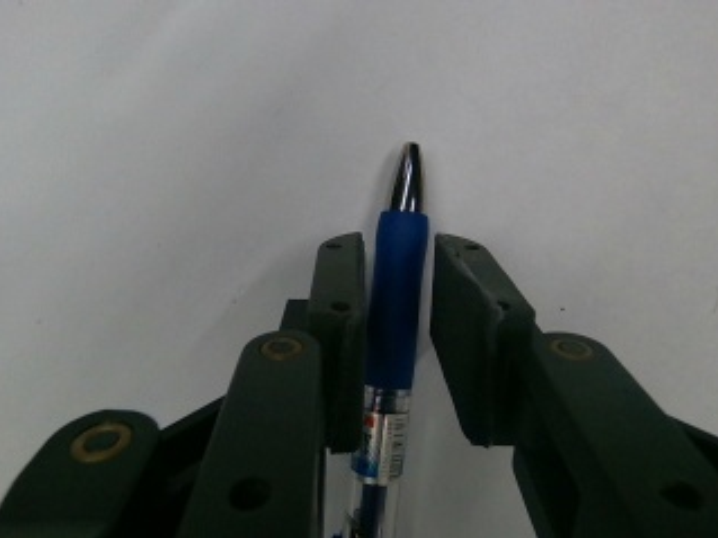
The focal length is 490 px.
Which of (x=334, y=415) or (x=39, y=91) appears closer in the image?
(x=334, y=415)

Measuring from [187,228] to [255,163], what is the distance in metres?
0.02

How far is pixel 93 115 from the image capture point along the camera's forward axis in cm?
11.9

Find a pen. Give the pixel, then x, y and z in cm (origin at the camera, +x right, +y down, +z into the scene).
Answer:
(395, 305), at (0.7, 0.7, 9.6)

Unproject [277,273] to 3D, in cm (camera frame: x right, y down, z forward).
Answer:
(-1.9, 0.1, 11.8)

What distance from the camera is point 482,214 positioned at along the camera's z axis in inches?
4.63

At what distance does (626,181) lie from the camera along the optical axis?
118 mm

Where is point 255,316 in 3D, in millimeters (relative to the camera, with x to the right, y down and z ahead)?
(-25, 11, 117)

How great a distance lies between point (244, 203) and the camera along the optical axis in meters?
0.12

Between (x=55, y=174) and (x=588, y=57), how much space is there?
13.3cm

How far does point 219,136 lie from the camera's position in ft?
0.39

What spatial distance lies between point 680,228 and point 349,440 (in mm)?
96

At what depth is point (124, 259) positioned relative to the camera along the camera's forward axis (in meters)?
0.12

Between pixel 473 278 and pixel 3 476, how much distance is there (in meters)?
0.12

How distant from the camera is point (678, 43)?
119mm

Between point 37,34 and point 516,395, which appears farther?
point 37,34

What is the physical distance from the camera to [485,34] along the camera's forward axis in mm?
119

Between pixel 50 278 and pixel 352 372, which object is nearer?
pixel 352 372
